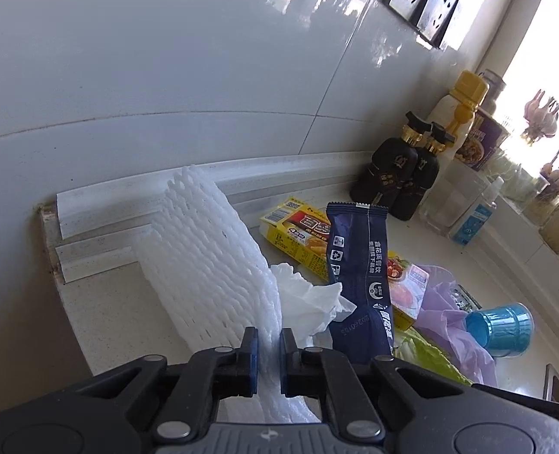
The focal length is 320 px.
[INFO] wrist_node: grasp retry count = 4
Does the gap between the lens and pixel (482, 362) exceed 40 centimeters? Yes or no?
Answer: No
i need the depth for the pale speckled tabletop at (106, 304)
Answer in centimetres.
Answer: Roughly 16.6 centimeters
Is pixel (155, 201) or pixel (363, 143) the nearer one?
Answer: Pixel (155, 201)
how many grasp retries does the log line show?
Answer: The log shows 4 grasp retries.
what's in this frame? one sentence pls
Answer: A black gripper is reaching over a pale counter cluttered with a white mesh sleeve, packets, bottles, crumpled tissue and a plastic bag, against a light wall.
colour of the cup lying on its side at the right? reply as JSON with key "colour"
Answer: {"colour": "blue"}
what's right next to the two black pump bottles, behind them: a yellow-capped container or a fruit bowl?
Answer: the yellow-capped container
